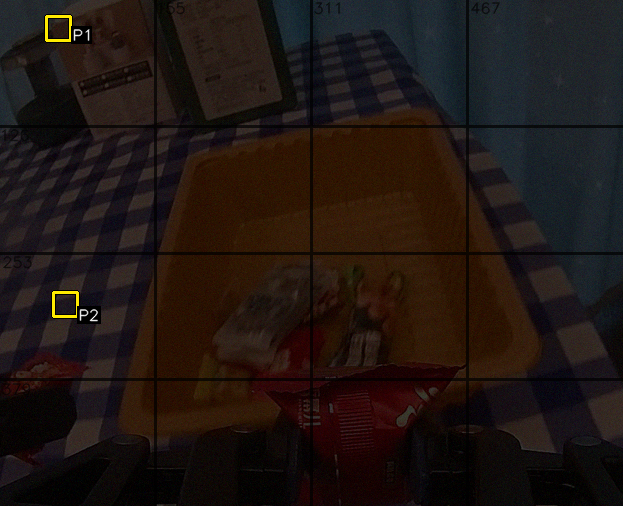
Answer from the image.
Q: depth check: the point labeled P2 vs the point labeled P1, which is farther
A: the point labeled P1
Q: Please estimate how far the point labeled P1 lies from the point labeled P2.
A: around 0.396 meters
